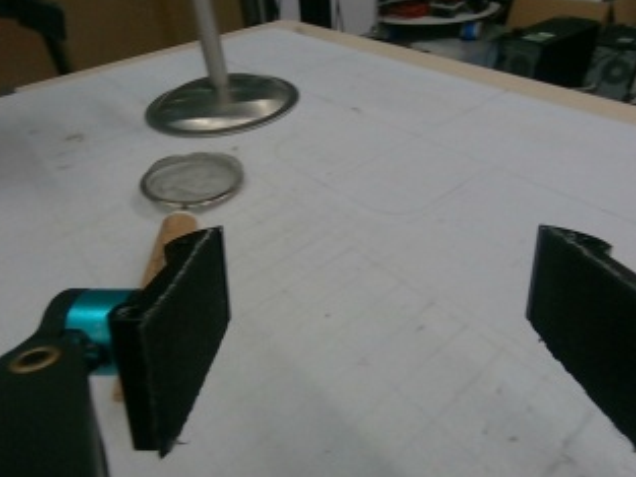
Of pixel <413, 435> and the strainer at <192, 181>, the more remote from the camera is the strainer at <192, 181>.
Measured from the camera, pixel <102, 214> is 0.301 m away.
Comparing pixel <395, 356> with pixel <417, 201>, the object at greater depth is pixel <417, 201>.
